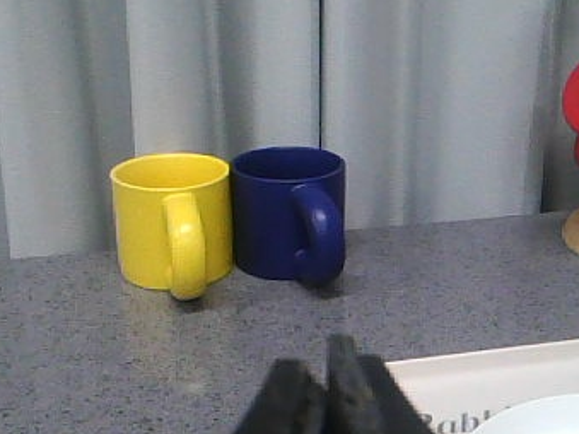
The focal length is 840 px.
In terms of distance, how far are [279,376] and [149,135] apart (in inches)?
22.96

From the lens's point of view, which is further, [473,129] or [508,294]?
[473,129]

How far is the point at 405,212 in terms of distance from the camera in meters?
0.746

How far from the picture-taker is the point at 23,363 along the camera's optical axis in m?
0.535

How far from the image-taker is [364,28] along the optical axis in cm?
66.7

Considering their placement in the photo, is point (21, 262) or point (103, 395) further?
point (21, 262)

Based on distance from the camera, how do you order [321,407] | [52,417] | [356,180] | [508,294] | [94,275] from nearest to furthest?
[321,407] < [52,417] < [508,294] < [94,275] < [356,180]

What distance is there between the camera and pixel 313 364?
52.3cm

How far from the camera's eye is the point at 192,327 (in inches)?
22.51

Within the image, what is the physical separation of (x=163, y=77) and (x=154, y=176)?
0.078 metres

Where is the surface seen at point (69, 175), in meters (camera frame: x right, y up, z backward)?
(-0.177, 0.034, -0.682)

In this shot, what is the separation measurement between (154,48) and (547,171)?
36.3cm

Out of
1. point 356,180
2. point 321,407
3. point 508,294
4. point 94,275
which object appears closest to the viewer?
point 321,407

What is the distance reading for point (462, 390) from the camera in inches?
19.20

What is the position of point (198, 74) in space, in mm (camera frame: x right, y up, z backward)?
(-72, 114, -674)

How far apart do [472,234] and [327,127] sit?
15.7cm

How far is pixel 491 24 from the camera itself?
2.242 ft

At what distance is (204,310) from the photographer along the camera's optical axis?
0.596 meters

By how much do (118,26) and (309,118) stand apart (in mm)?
167

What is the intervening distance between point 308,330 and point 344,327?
0.97 inches

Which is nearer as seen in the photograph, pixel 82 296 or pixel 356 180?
pixel 82 296

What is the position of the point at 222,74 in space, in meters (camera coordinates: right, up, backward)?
(-0.054, 0.117, -0.690)

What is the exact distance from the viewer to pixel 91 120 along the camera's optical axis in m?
0.688
